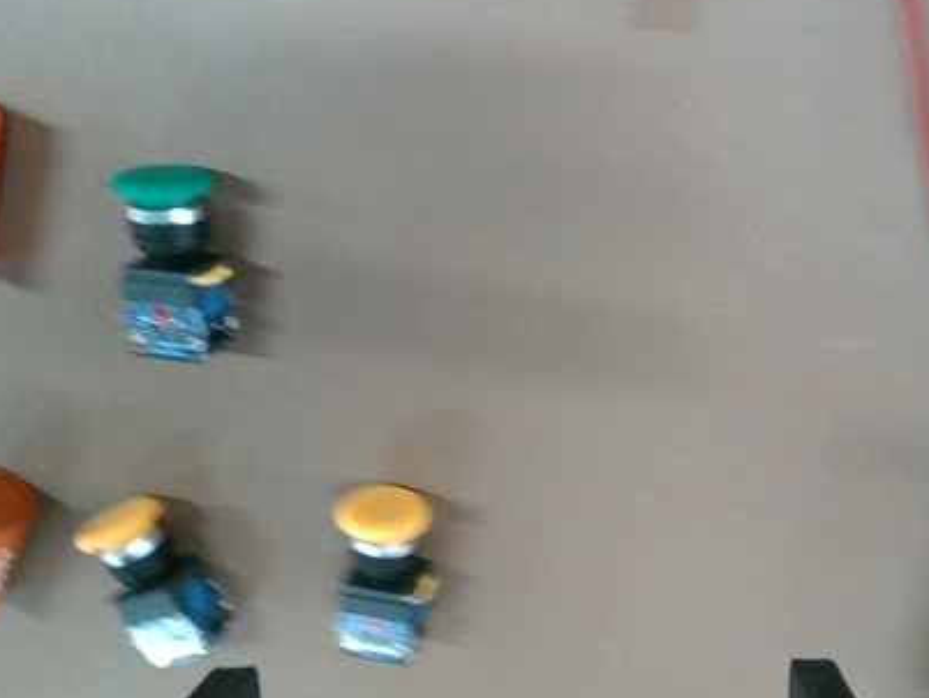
**Question:** Measuring how far the green-capped button at (151,186) is from the yellow-capped button at (377,514), with the tape's end hooked on the green-capped button at (151,186), which way does the tape run across the photo: left or right?
**Answer:** Right.

**Question:** If this photo were printed on thin paper and viewed through the back against a light, would the green-capped button at (151,186) appear to the left or right of the yellow-capped button at (377,514)?
**Answer:** Right.

**Question:** If this image loads line by line from the top down, which of the green-capped button at (151,186) or the yellow-capped button at (377,514) appears on screen first?
**Answer:** The green-capped button.

